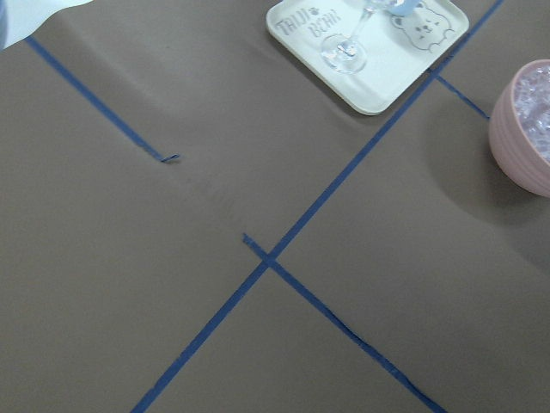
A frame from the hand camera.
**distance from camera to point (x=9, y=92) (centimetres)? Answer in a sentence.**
From the viewpoint of this photo, point (x=9, y=92) is 45.7 centimetres away.

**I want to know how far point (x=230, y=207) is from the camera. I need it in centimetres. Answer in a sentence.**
The estimated depth of point (x=230, y=207) from the camera is 46.3 centimetres.

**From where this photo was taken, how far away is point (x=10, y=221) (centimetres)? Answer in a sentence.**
Looking through the camera, point (x=10, y=221) is about 40.6 centimetres away.

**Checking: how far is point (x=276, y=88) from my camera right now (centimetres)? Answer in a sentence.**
Point (x=276, y=88) lies at roughly 54.2 centimetres from the camera.

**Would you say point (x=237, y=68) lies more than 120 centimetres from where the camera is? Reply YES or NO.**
NO

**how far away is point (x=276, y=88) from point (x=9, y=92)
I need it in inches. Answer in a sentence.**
The actual distance between point (x=9, y=92) and point (x=276, y=88) is close to 12.6 inches.

